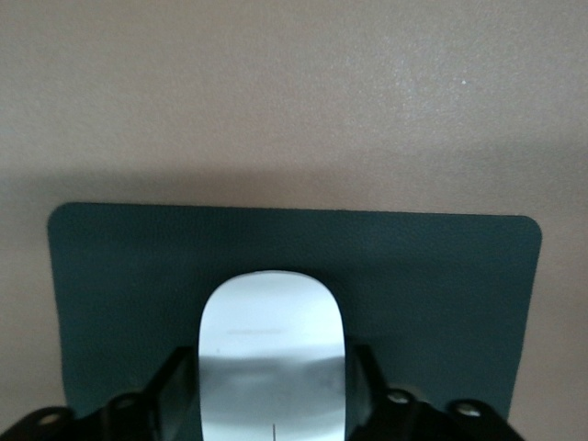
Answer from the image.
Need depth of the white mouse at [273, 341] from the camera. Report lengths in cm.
about 13.9 centimetres

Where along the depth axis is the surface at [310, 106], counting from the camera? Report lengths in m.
about 0.139 metres

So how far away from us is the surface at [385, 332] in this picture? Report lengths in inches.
about 6.3 inches

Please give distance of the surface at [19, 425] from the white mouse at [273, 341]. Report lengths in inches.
about 3.1 inches

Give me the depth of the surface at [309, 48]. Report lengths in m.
about 0.134 metres

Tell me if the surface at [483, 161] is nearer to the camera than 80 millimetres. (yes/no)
no

